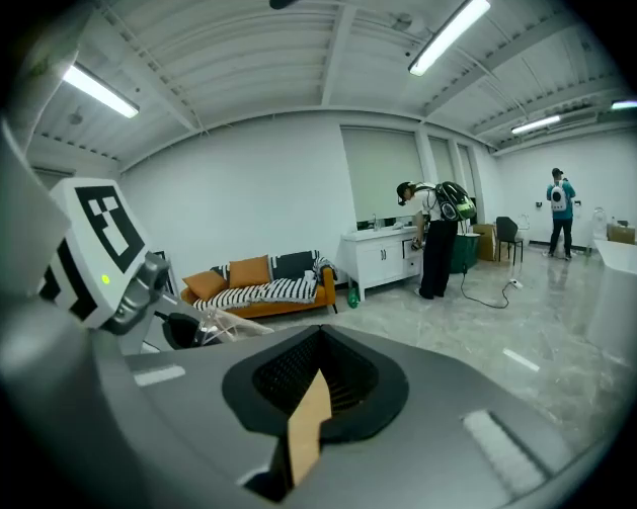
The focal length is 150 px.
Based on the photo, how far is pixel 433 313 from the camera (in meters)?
1.203

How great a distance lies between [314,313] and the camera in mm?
1680

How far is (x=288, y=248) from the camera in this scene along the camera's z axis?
2054 millimetres

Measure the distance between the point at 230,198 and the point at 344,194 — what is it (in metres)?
1.600

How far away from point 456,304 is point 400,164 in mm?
2282

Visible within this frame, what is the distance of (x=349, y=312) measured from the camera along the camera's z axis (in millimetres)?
1585

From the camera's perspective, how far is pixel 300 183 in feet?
6.422

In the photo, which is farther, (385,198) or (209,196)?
(385,198)

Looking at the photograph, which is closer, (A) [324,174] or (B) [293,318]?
(B) [293,318]

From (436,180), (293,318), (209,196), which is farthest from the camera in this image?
(436,180)

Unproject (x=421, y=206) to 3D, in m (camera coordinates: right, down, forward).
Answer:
(1.061, -0.486, 1.354)

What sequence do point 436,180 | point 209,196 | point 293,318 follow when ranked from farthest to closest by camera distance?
point 436,180
point 209,196
point 293,318

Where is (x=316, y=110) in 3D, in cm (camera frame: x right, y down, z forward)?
(-3.9, -221.2, 182.5)

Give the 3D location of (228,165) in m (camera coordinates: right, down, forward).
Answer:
(-1.285, -1.259, 1.808)

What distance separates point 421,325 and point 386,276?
0.750 meters

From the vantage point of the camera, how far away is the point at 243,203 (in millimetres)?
1909

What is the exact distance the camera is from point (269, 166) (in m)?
1.880

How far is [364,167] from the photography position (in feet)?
7.007

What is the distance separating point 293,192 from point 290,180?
0.581 ft

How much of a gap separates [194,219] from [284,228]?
1358 millimetres

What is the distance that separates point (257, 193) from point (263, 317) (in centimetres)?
159.2

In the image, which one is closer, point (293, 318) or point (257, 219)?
point (293, 318)

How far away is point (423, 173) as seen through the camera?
2251mm
